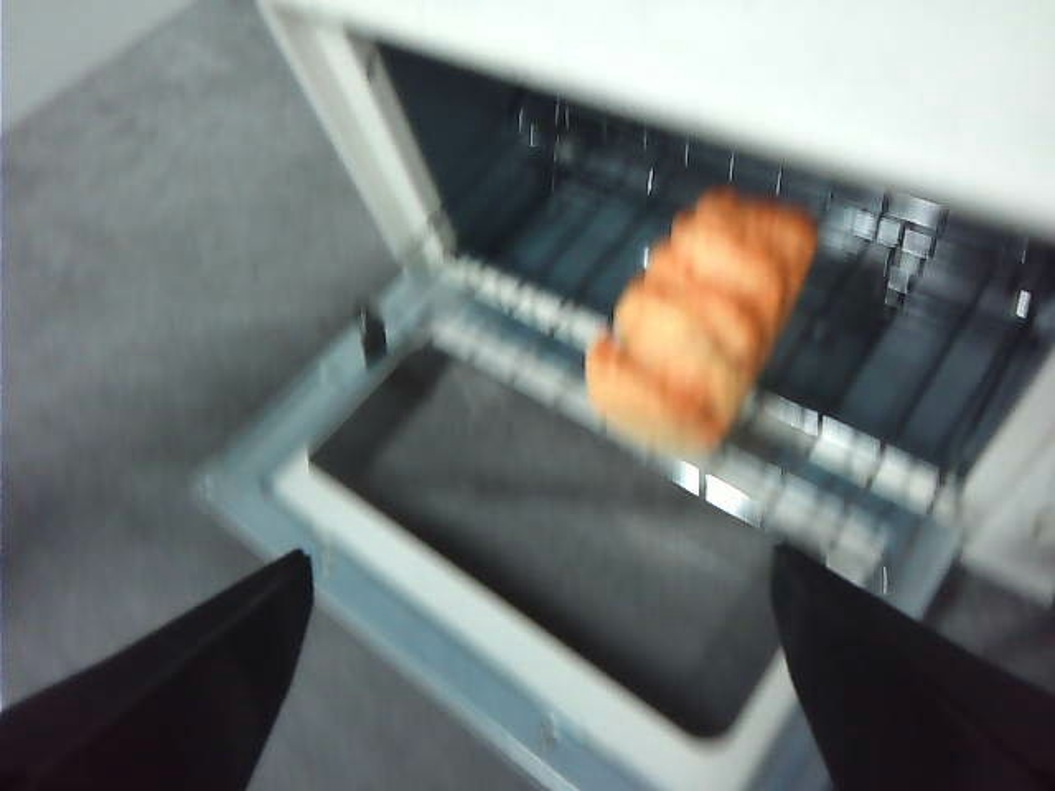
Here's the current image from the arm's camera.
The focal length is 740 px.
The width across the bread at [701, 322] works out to 58 mm.
